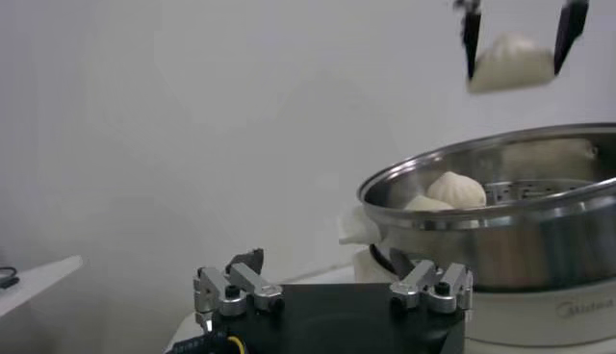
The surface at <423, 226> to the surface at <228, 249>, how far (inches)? ~19.8 in
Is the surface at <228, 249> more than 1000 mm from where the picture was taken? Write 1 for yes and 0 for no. 0
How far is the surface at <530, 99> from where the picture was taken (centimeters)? ~65.9 cm
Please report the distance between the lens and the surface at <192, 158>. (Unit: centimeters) ~63.8 cm
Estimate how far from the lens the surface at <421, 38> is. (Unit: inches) ~24.5 in
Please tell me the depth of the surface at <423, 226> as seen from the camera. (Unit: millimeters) ~269 mm
